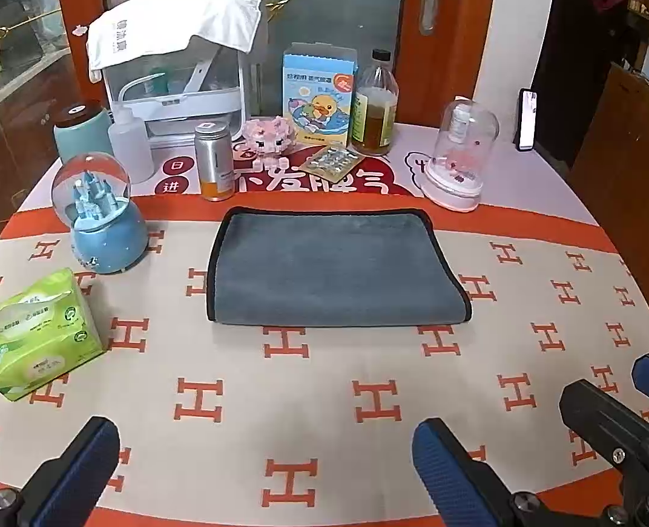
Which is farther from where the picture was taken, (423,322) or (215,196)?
(215,196)

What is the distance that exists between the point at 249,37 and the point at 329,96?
6.77 inches

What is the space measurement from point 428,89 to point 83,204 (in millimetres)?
734

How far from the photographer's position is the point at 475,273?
487 millimetres

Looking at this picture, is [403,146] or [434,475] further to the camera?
[403,146]

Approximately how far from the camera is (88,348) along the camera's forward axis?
0.32 metres

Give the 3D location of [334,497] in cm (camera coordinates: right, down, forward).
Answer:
(1.5, 19.8, 27.5)

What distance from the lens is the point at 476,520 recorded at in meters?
0.07

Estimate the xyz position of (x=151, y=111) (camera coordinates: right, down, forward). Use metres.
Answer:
(-0.286, -0.277, 0.563)

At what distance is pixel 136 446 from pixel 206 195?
0.37 metres

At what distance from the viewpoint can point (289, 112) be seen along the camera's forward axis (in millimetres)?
642

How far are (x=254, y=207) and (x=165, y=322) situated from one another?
0.721ft

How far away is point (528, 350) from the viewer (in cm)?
40.9

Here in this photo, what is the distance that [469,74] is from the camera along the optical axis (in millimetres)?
728

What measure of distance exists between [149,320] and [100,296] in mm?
82

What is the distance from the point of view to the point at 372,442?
31.5 cm

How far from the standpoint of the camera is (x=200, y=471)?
27.5cm

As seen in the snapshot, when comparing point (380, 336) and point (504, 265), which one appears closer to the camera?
point (380, 336)

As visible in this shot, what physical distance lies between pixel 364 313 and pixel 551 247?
1.326 feet

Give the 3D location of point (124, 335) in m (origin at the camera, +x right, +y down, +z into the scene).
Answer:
(-0.217, 0.075, 0.359)

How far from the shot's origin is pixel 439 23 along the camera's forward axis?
65.8 cm

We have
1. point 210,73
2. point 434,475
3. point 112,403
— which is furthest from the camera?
point 210,73

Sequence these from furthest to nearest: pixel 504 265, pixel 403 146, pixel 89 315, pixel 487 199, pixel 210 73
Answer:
pixel 403 146
pixel 487 199
pixel 210 73
pixel 504 265
pixel 89 315
